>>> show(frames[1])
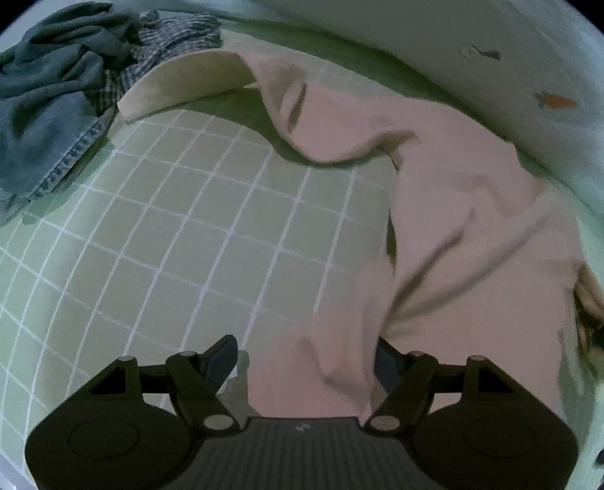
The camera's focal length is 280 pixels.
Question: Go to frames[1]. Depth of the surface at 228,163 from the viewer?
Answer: 22.5 cm.

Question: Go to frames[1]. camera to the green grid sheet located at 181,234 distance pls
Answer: 19.6 cm.

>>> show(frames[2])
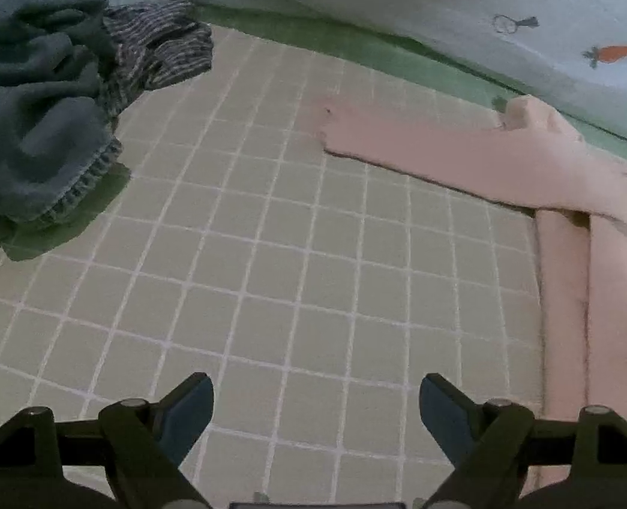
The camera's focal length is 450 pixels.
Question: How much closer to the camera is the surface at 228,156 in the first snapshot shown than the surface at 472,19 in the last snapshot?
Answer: 20.0 cm.

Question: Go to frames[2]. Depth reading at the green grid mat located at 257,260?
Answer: 31.4 cm.

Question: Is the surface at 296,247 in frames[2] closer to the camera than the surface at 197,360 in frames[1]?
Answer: No.

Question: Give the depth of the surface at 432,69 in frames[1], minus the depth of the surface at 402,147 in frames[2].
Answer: -14.1 cm.

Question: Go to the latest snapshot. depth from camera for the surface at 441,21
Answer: 44.8 cm.

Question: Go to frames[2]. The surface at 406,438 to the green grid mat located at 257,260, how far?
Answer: 15.7 cm.

